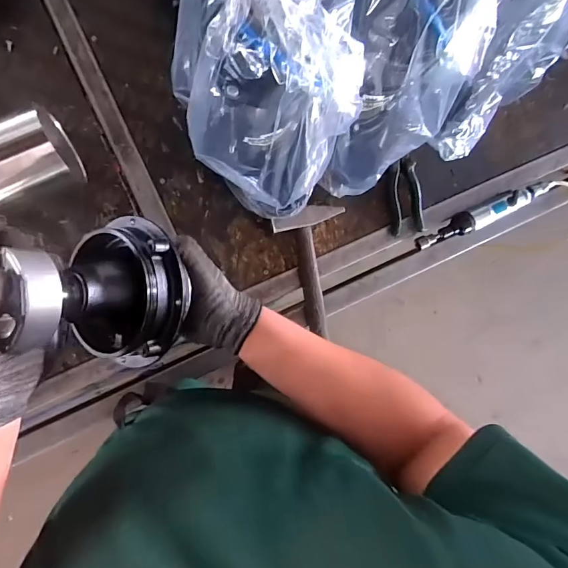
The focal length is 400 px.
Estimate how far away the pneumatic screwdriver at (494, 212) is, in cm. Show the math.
Opposite edges: (414, 242), (556, 185)
Real size parallel to the image plane ≈ 28.1 cm
Size in the image = √((556 - 414)² + (242 - 185)²) = 153 px
Distance from the camera = focal length × real size / size in the image = 400 × 28.1 / 153 = 73.5 cm
